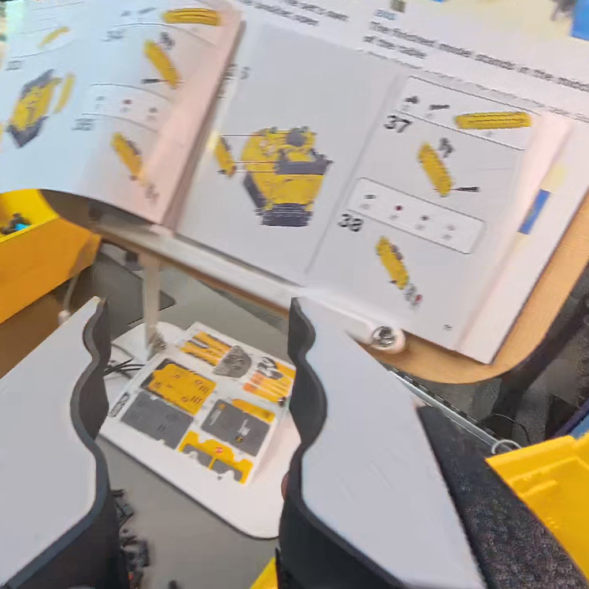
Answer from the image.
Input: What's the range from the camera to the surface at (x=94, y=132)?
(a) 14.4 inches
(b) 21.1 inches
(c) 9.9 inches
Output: c
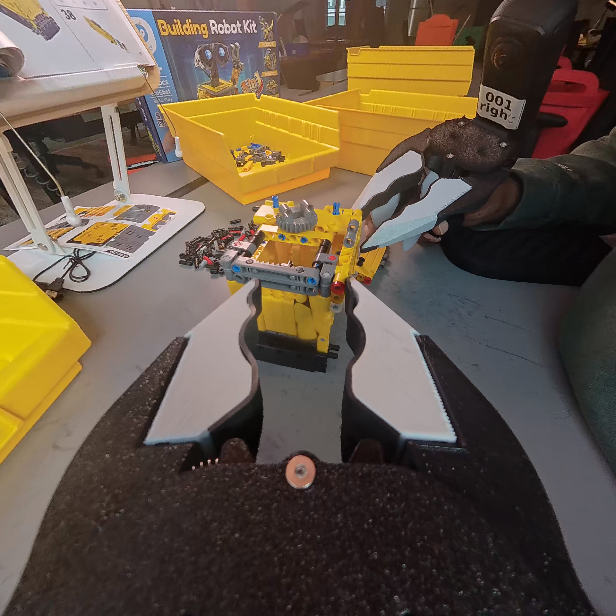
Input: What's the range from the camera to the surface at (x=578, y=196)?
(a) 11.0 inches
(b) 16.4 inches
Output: a
